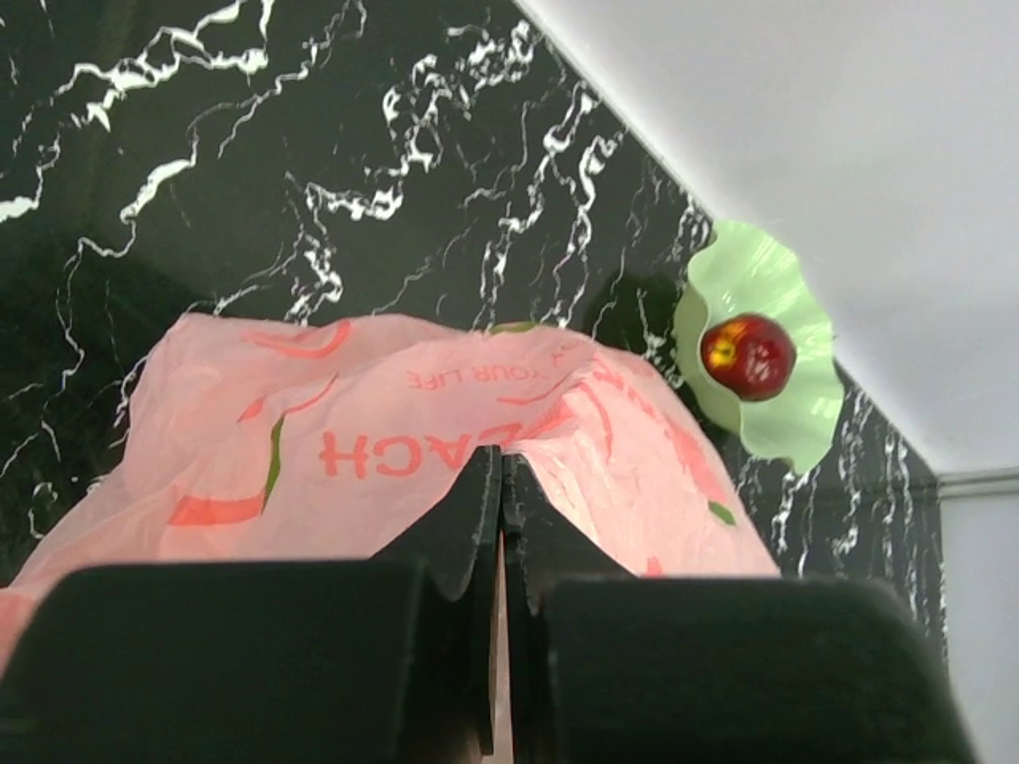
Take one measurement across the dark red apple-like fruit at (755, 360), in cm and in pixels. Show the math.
Real size ≈ 7.5 cm
Opposite edges: (720, 325), (782, 387)
Size in pixels = √((782 − 720)² + (387 − 325)²) = 88 px
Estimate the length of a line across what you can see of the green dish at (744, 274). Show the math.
Real size ≈ 20.6 cm
Opposite edges: (704, 251), (817, 461)
Size in pixels = √((817 − 704)² + (461 − 251)²) = 238 px
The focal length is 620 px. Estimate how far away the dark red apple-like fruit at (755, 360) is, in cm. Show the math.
Distance = focal length × real size ÷ size in pixels = 620 × 7.5 ÷ 88 = 52.8 cm
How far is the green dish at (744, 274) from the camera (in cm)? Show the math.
Distance = focal length × real size ÷ size in pixels = 620 × 20.6 ÷ 238 = 53.7 cm
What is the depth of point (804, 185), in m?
0.609
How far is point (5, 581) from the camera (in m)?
0.233
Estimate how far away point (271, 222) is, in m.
0.337
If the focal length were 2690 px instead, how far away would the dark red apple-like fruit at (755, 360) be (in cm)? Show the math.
Distance = focal length × real size ÷ size in pixels = 2690 × 7.5 ÷ 88 = 229.3 cm
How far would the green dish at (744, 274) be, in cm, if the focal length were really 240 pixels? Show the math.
Distance = focal length × real size ÷ size in pixels = 240 × 20.6 ÷ 238 = 20.8 cm
